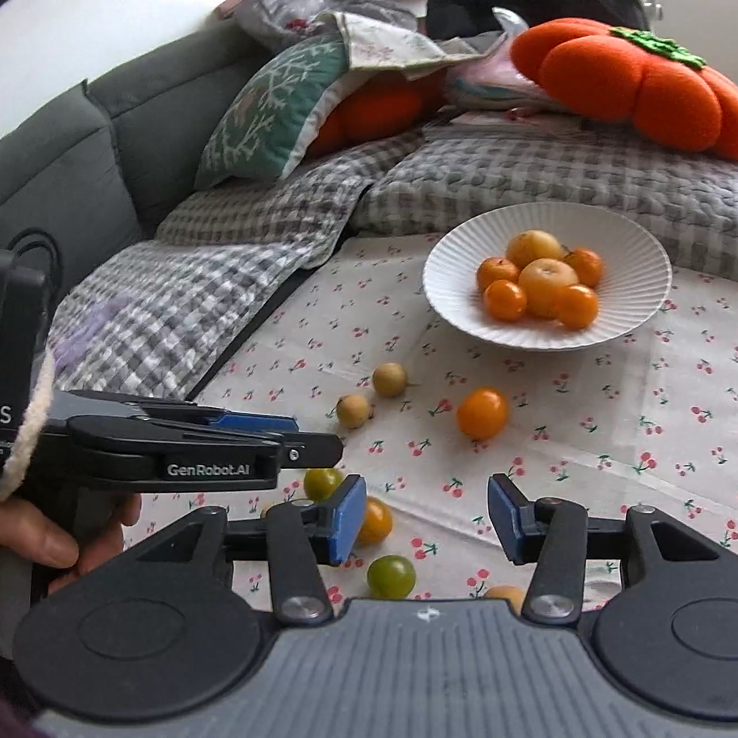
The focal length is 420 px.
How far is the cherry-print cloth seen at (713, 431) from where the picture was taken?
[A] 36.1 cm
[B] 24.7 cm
B
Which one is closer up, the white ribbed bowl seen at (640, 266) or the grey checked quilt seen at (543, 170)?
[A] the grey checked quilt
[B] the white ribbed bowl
B
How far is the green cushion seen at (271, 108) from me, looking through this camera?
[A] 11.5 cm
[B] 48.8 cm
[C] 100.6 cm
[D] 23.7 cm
B
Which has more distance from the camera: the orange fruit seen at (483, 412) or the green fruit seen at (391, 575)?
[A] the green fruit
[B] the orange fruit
B
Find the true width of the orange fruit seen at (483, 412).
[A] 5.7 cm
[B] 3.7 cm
B
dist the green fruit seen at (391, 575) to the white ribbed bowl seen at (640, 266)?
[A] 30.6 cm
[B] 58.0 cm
A
